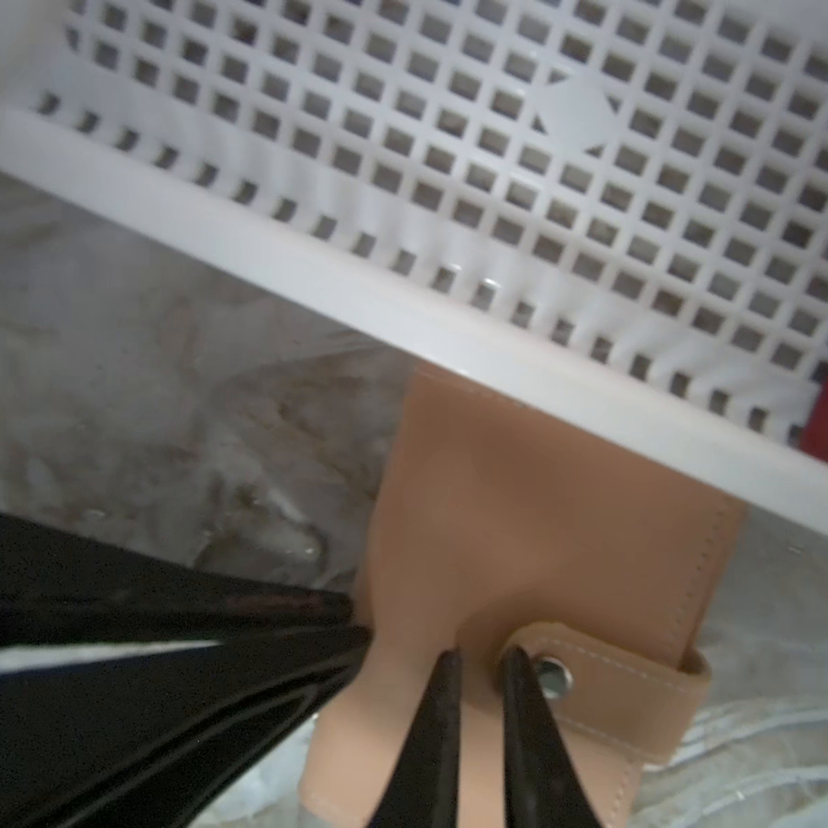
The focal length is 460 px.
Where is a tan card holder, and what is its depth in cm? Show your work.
Pixel: (540, 541)
Edge pixels: (356, 589), (708, 684)
Apparent span = sqrt((708 - 356)**2 + (684 - 589)**2) = 365 px
Physical span ~ 7.8 cm
Distance = focal length * physical span / apparent span = 460 * 7.8 / 365 = 9.8 cm
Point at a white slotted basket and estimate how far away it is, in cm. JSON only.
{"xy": [544, 188], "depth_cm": 10.0}
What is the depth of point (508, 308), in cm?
10.5
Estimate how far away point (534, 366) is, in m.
0.068
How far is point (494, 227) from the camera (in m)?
0.104
